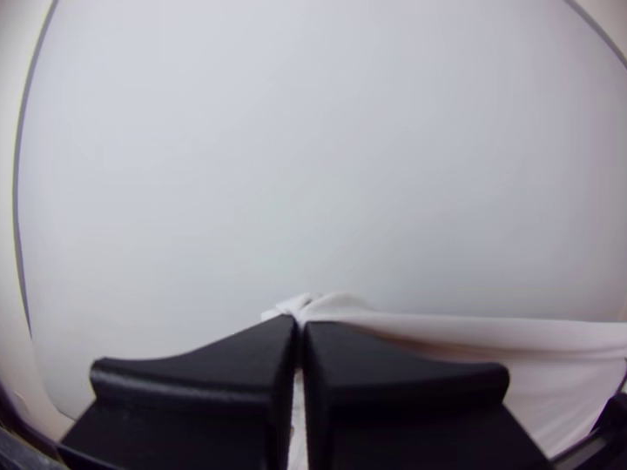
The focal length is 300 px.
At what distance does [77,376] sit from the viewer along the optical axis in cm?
56.6

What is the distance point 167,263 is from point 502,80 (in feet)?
2.332

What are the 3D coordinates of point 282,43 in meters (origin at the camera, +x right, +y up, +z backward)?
(-0.047, 0.316, -0.423)

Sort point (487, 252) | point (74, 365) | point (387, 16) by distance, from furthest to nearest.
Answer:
point (74, 365) > point (487, 252) > point (387, 16)

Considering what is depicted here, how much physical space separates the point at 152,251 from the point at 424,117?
0.531 metres

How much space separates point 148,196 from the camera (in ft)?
1.556

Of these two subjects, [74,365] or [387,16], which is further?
[74,365]

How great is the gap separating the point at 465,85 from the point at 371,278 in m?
0.384

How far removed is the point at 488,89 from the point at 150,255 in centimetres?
69.3

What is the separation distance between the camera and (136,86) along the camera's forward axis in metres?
0.430

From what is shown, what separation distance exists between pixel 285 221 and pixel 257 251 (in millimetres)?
69

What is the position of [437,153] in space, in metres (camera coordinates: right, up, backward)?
(0.209, 0.137, -0.463)

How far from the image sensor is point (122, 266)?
501 millimetres

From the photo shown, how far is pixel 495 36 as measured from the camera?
0.398 metres

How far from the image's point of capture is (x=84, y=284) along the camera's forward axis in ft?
1.664

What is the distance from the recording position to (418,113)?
448 millimetres

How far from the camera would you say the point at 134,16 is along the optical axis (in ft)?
1.293

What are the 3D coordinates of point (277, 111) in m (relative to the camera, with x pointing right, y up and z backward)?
(-0.056, 0.197, -0.450)

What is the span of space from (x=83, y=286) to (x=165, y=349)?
0.771 ft

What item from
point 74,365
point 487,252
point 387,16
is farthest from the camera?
point 74,365

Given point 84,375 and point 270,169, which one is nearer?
point 270,169

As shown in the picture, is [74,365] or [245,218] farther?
[74,365]

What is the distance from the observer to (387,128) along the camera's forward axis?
456 mm
